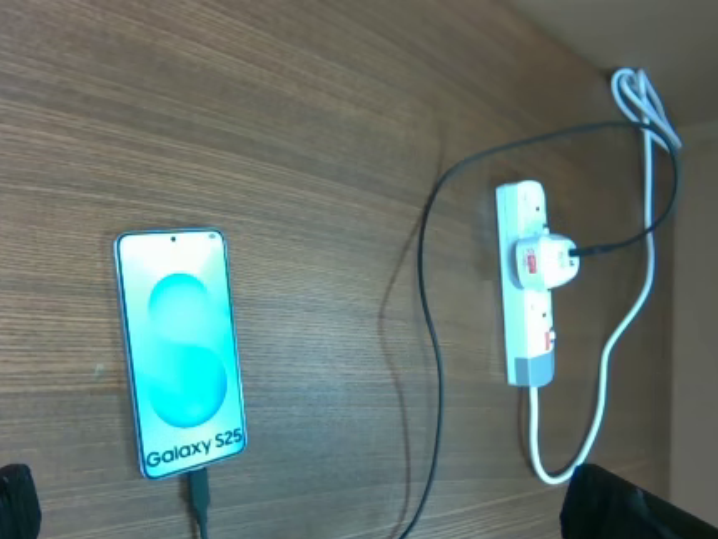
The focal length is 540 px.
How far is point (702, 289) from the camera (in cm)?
79.4
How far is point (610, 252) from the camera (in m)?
0.702
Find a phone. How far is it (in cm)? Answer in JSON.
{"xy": [172, 264], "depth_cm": 32.8}
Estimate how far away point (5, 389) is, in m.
0.280
